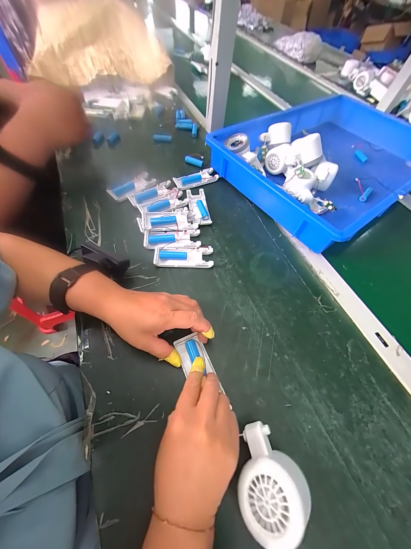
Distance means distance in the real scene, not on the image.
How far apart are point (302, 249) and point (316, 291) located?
0.090 metres

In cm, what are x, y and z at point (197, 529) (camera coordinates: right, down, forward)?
(-0.7, 21.0, 16.5)

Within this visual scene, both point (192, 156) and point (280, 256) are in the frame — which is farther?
point (192, 156)

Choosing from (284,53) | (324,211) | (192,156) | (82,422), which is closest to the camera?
(82,422)

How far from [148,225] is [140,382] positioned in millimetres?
261

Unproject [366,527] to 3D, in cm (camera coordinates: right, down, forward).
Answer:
(17.2, 26.9, 21.3)

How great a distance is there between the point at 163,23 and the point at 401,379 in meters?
2.316

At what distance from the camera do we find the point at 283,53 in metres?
1.036

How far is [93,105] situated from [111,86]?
0.114 meters

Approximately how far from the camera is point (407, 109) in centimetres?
70.9

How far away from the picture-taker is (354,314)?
1.103 feet

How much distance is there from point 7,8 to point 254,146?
5.216ft

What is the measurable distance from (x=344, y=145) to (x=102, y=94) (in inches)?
29.71

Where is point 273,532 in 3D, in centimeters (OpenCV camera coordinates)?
(5.7, 21.7, 16.9)

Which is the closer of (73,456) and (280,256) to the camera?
(73,456)

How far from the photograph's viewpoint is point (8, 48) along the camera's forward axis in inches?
52.25

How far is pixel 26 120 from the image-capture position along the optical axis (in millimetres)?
414

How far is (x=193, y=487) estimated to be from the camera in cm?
17.3

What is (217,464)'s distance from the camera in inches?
7.03

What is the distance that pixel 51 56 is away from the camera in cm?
61.9

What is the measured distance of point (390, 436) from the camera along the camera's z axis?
0.254 m

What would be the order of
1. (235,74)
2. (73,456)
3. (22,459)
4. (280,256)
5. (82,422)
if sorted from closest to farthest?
1. (22,459)
2. (73,456)
3. (82,422)
4. (280,256)
5. (235,74)

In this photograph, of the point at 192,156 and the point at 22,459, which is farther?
the point at 192,156
